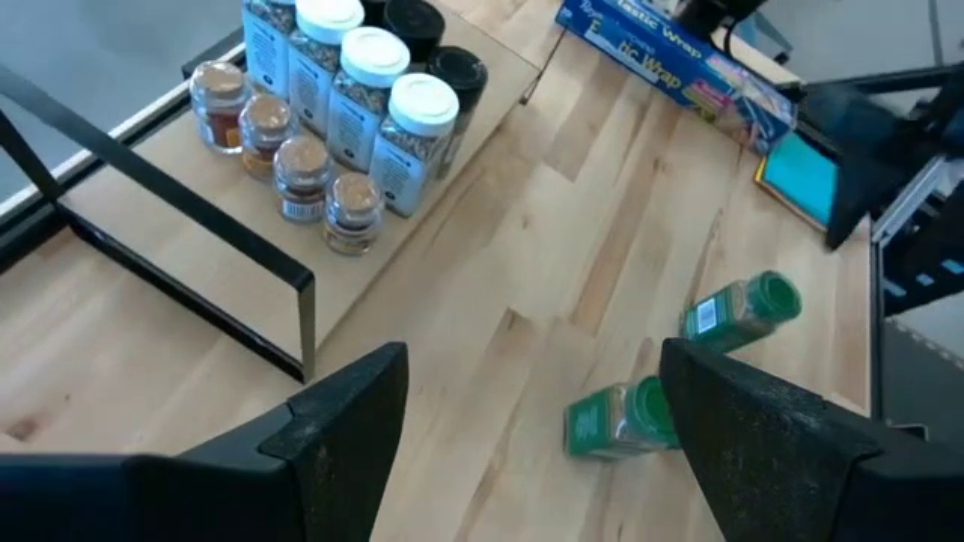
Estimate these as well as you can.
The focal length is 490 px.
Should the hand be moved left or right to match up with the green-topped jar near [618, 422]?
Right

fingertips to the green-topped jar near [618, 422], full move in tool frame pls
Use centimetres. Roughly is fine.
Right: 8 centimeters; down: 15 centimeters; forward: 18 centimeters

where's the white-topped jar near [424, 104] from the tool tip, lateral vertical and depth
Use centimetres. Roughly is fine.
Left: 5 centimeters; up: 5 centimeters; forward: 24 centimeters

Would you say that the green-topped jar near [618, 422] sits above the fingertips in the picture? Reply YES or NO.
NO

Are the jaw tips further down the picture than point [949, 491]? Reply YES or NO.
NO

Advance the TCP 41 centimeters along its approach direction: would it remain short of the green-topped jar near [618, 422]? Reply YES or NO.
NO

